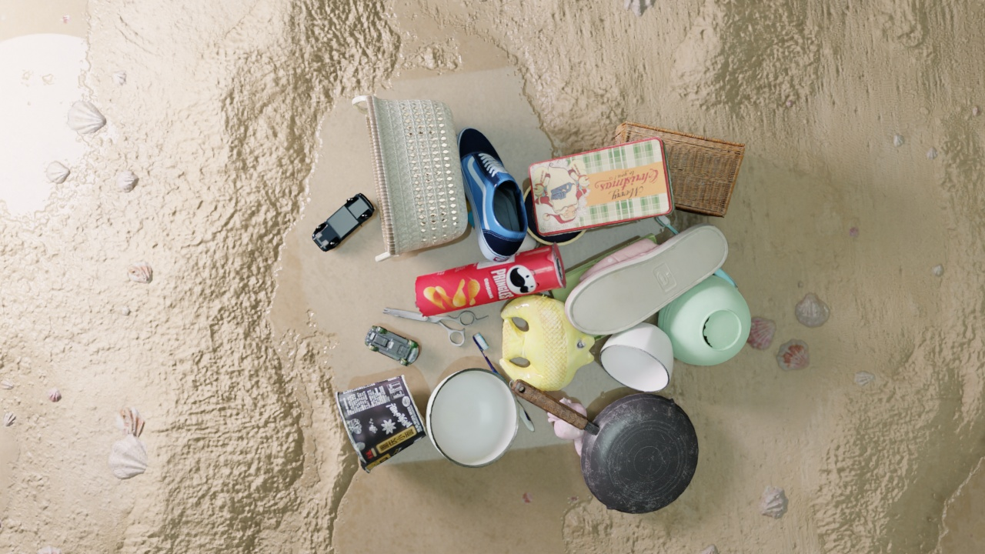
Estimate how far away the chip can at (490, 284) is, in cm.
110.5
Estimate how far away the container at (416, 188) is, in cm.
107.8
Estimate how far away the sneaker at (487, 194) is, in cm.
107.5
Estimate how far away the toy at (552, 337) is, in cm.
112.6
